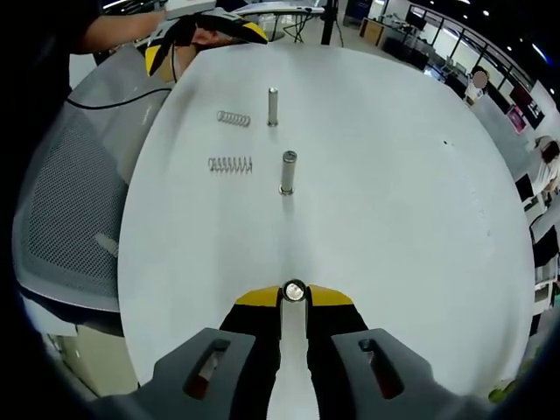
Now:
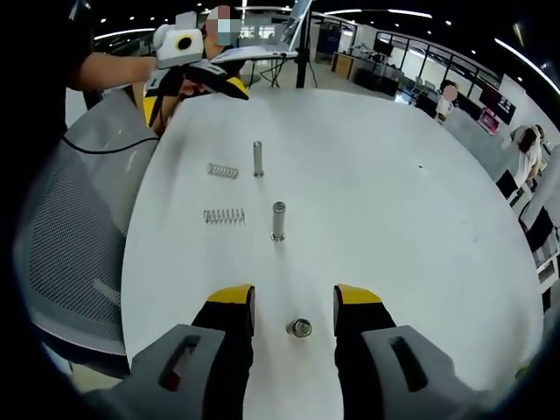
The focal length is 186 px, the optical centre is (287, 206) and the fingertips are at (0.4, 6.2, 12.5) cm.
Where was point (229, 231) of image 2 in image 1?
[235, 181]
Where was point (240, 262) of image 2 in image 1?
[242, 216]
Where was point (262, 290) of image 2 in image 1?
[263, 249]
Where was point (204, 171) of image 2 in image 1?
[214, 119]
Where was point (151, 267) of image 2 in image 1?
[150, 219]
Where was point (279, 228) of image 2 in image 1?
[288, 181]
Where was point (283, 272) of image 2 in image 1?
[288, 230]
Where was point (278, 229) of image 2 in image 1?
[287, 182]
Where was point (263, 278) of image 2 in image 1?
[267, 234]
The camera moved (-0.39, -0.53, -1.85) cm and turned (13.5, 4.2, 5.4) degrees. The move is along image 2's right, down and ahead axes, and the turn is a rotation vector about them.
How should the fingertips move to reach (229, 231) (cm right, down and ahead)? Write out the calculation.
Match in image 1: (235, 181)
Lens distortion: small
Corrected for the turn = (235, 181) rotated by (-13.5, -4.2, -5.4) degrees = (220, 231)
Parallax in x = 220 − 229 = -9 px, too small to triangulate
Depth by eye ≈ 21.7 cm
Right of the camera ≈ -7.1 cm
Down from the camera ≈ 3.1 cm
From the fingertips = (right, down, depth) − fingertips = (-7.1, 3.1, 21.7) − (0.4, 6.2, 12.5) = (-7.5, -3.1, 9.2) cm
Would the fingertips close on that exact spot? no
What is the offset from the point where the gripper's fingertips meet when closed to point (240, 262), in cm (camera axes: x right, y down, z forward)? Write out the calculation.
Match in image 1: (242, 216)
Lens distortion: too large to triangulate
Depth by eye ≈ 19.4 cm
Right of the camera ≈ -5.3 cm
Down from the camera ≈ 6.2 cm
From the fingertips = (right, down, depth) − fingertips = (-5.3, 6.2, 19.4) − (0.4, 6.2, 12.5) = (-5.7, 0.0, 6.9) cm
Would the fingertips close on that exact spot? no
